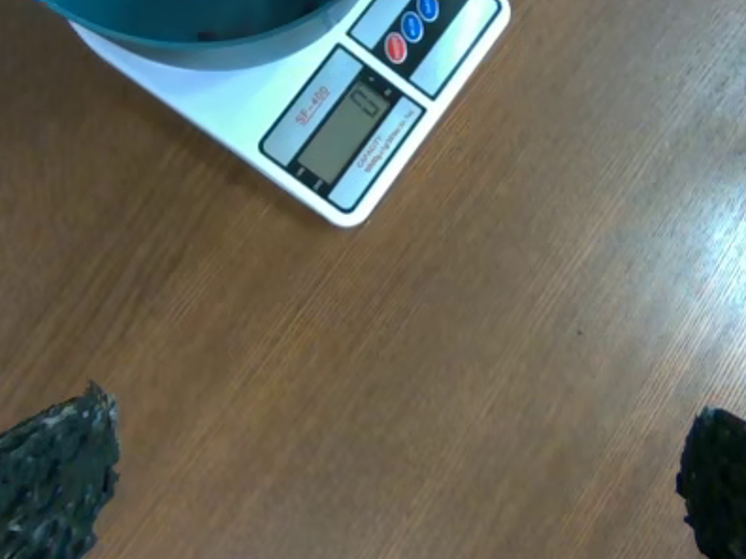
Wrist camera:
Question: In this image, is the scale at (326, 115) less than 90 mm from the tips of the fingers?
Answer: No

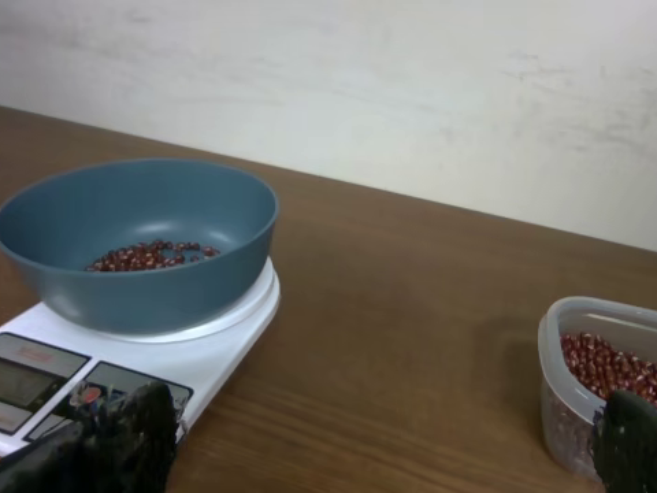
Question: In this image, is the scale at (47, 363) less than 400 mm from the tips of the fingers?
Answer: Yes

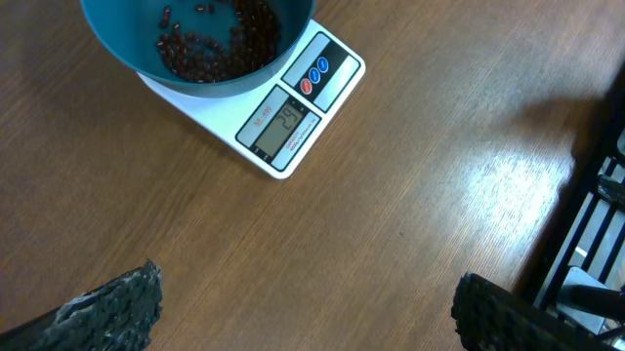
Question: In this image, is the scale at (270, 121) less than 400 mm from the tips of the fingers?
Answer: Yes

